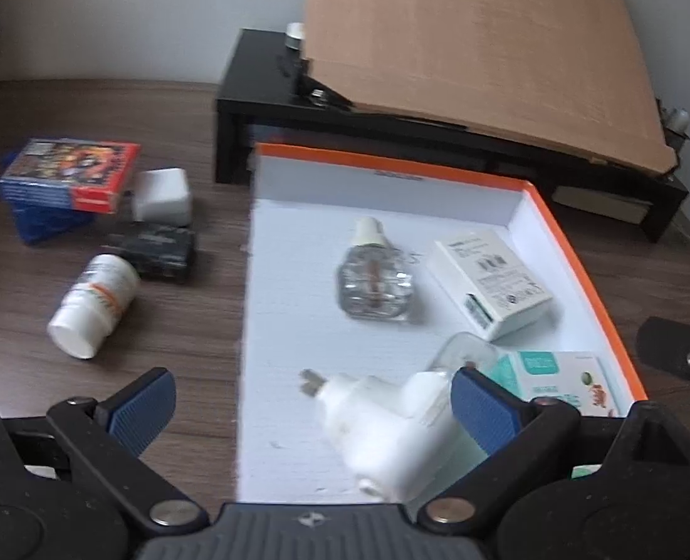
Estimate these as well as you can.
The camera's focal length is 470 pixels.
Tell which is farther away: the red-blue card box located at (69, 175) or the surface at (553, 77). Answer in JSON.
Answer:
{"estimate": "surface at (553, 77)"}
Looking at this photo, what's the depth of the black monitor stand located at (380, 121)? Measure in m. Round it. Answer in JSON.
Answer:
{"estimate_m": 0.33}
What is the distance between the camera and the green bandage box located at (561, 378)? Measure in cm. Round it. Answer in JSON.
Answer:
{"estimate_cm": 25}
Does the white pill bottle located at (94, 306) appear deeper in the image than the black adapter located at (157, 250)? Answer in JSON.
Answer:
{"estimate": false}
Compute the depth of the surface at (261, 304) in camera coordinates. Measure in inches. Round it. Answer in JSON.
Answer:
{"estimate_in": 11}
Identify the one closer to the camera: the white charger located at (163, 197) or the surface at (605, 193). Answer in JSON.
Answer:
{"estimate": "white charger located at (163, 197)"}
